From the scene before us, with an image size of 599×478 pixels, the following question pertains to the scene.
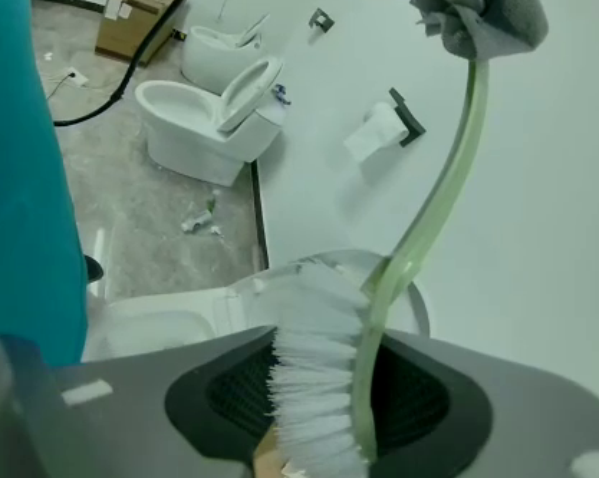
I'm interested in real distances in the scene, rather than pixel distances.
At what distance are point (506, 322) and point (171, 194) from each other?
1506 mm

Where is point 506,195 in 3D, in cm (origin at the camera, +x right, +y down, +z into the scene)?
(53.2, -10.2, 40.1)

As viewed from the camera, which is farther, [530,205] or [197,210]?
[197,210]

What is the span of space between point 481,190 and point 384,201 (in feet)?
1.08

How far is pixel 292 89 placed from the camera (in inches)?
49.23

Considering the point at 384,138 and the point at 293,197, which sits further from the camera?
the point at 293,197

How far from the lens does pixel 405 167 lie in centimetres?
65.7

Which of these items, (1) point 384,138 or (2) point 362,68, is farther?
(2) point 362,68

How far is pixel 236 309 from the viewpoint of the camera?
0.65 m

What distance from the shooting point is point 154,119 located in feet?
2.82

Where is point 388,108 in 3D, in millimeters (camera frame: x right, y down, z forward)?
(285, -429, 591)

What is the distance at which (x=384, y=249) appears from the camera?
71.2 centimetres

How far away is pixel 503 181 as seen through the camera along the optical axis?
406 mm

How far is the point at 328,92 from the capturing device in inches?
38.77

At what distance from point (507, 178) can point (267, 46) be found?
2.06 metres

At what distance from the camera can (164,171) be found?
1138 millimetres

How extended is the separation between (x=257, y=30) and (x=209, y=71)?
1.705 feet

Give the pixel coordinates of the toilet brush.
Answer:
(315, 392)
